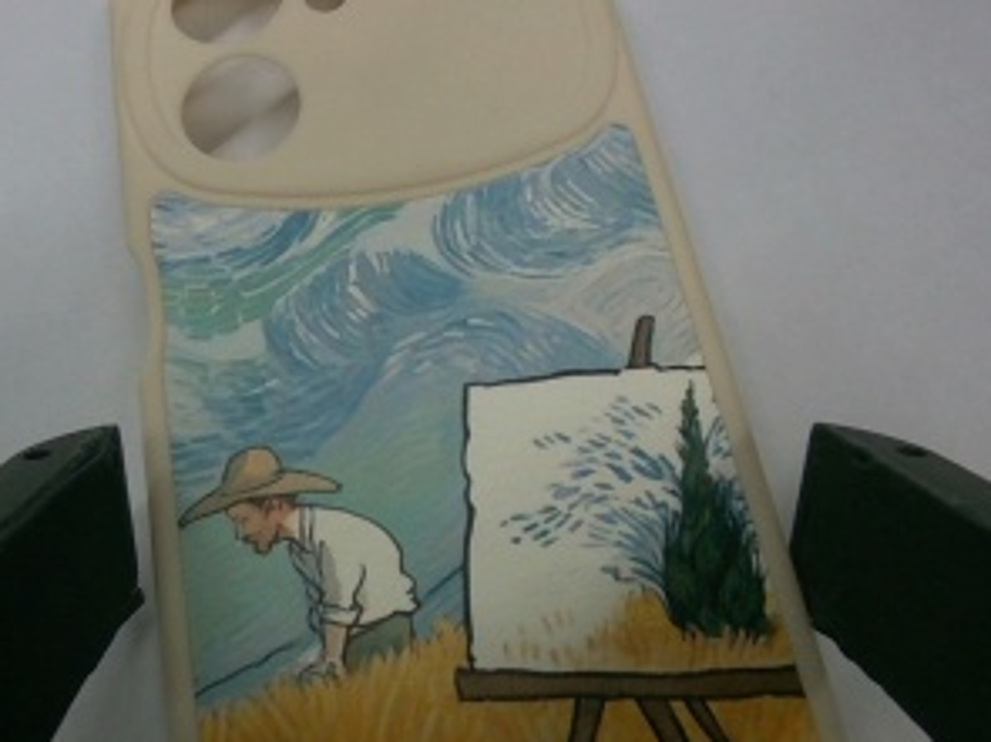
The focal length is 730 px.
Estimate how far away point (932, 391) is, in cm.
11.0
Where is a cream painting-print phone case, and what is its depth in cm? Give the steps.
Position in the image: (431, 418)
Edge pixels: (148, 430), (731, 382)
Apparent span = sqrt((731 - 148)^2 + (430 - 382)^2) = 585 px
Actual span: about 8.0 cm
Depth = focal length * actual span / apparent span = 730 * 8.0 / 585 = 10.0 cm
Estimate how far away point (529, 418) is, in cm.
9.7
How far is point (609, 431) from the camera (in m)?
0.10
